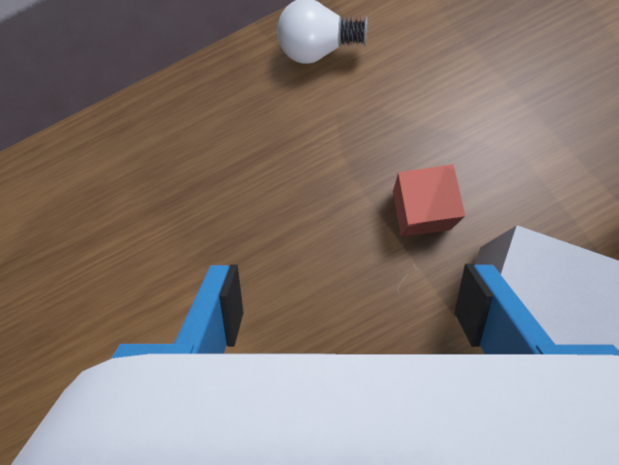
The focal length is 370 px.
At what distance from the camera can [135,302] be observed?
0.22 m

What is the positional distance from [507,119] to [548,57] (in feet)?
0.17

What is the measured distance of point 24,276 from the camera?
0.772 feet

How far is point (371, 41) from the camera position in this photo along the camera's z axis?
9.76 inches

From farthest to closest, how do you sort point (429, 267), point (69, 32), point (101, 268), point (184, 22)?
1. point (184, 22)
2. point (69, 32)
3. point (101, 268)
4. point (429, 267)

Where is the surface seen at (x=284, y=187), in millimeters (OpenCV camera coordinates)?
(-15, -28, 230)

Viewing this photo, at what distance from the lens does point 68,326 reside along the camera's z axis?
0.735ft

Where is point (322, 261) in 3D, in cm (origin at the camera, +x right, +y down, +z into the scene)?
(0.8, 1.7, 21.6)

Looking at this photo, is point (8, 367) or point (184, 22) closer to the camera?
point (8, 367)

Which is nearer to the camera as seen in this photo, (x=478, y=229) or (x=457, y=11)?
(x=478, y=229)

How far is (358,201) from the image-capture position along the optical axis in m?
0.22

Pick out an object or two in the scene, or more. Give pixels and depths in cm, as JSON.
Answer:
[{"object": "block", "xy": [559, 285], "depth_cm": 15.3}, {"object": "cube", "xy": [427, 201], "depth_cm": 18.8}, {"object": "bulb", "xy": [316, 31], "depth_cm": 21.9}]

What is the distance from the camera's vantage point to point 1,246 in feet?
0.80

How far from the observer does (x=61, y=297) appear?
229mm

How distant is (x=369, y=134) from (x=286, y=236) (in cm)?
8.3

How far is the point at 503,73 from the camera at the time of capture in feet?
0.76

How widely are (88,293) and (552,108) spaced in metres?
0.30

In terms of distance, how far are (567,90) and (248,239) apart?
0.21 m
